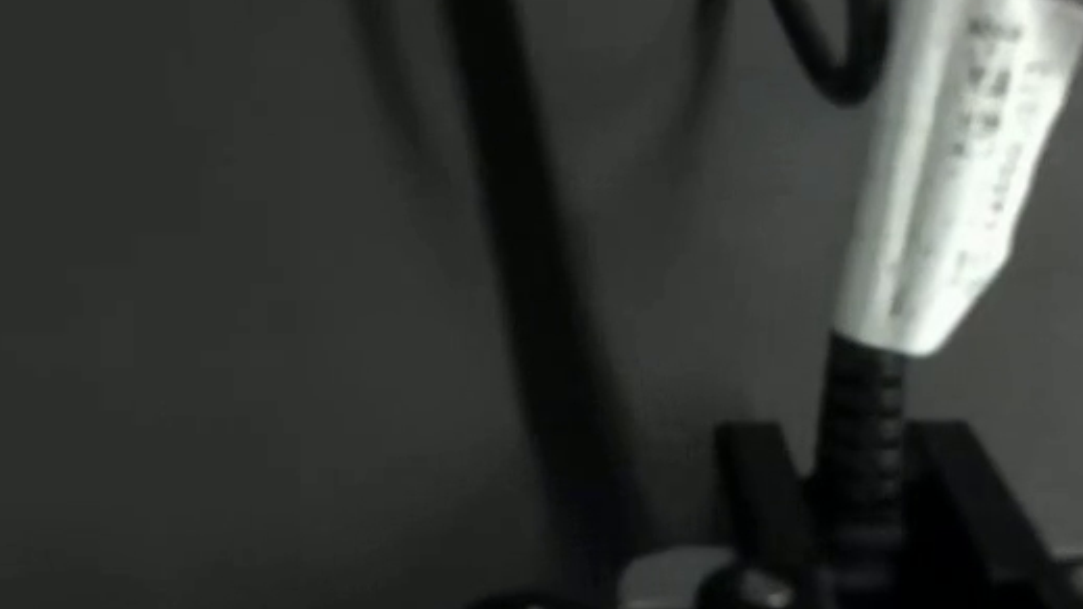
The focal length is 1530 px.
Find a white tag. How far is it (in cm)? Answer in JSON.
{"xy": [990, 42], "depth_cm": 14.6}
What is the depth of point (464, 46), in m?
0.18
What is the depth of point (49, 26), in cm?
16.8
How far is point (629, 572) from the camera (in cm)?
15.7
